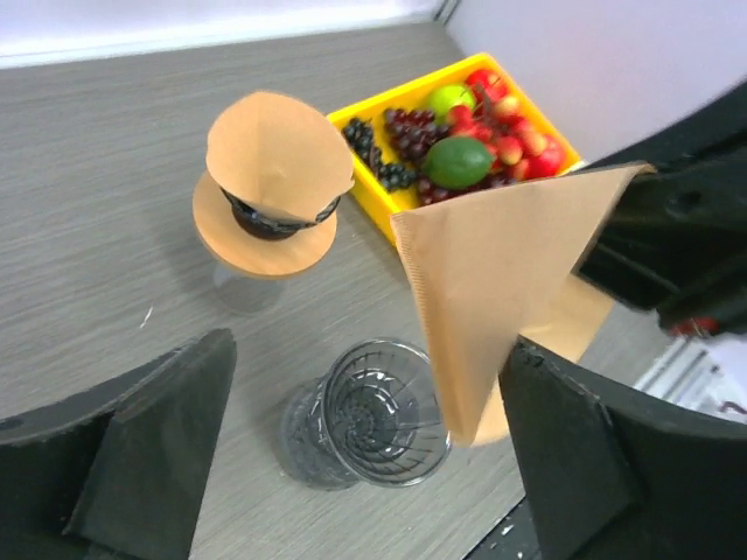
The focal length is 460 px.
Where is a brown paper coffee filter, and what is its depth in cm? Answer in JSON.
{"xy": [278, 156], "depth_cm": 36.8}
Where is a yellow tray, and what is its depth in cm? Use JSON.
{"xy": [379, 204], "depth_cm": 56.3}
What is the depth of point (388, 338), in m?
0.352
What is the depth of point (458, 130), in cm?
62.1
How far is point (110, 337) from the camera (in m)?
0.432
